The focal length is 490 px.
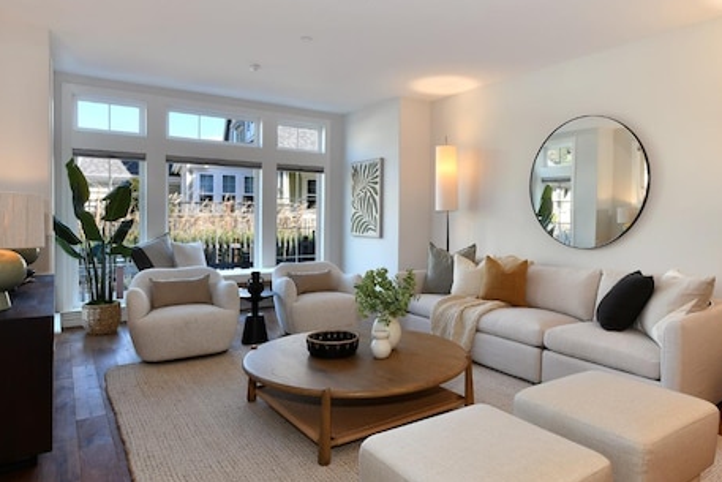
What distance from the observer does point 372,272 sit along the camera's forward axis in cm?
311

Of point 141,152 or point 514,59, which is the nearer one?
point 514,59

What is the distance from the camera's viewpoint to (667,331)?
8.86ft

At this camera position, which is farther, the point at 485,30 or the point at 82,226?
the point at 82,226

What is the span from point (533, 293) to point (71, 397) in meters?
3.59

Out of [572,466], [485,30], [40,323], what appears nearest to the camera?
[572,466]

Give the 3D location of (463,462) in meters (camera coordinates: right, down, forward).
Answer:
(0.32, 0.68, 1.50)

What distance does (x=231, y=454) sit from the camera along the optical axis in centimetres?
266

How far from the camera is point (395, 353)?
10.3 feet

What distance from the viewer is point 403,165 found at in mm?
5940

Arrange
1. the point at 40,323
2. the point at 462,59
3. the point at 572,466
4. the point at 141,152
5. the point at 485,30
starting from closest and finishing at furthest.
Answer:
the point at 572,466 < the point at 40,323 < the point at 485,30 < the point at 462,59 < the point at 141,152

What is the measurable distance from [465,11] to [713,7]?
1684 mm

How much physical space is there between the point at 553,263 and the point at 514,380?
1367mm

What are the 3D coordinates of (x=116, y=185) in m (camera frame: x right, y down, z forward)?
(-2.76, -0.64, 5.92)

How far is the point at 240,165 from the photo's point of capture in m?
6.52

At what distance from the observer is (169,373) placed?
13.0 ft

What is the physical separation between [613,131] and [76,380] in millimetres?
4654

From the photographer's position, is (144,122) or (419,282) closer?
(419,282)

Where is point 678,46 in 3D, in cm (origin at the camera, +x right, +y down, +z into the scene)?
(243, -149, 346)

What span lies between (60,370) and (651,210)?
15.9 feet

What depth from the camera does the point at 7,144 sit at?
4.08 meters

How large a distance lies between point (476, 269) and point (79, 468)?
10.6ft

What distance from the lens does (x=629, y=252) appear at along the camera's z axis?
12.6ft
